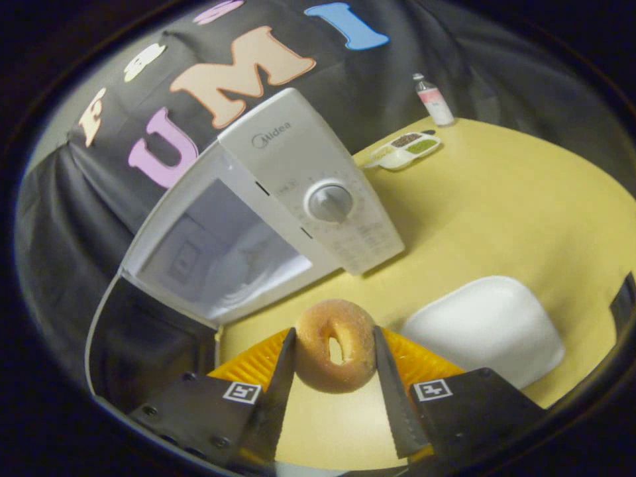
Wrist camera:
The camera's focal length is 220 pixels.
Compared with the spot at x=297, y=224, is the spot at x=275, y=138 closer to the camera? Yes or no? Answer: yes
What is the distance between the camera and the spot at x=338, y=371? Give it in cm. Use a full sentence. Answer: From where the picture was taken, the spot at x=338, y=371 is about 10.6 centimeters away.
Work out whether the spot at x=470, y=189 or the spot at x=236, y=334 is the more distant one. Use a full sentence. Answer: Of the pair the spot at x=470, y=189 and the spot at x=236, y=334, the one farther out is the spot at x=236, y=334.
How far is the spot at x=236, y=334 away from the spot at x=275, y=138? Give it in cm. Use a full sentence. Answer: The segment joining the spot at x=236, y=334 and the spot at x=275, y=138 has a length of 37.1 centimeters.
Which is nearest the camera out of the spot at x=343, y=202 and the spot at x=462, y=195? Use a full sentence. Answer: Comparing the spot at x=343, y=202 and the spot at x=462, y=195, the smaller distance from the camera belongs to the spot at x=343, y=202.
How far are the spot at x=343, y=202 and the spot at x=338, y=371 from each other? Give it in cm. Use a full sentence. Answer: Taking depth into account, the spot at x=343, y=202 and the spot at x=338, y=371 are 15.7 centimeters apart.
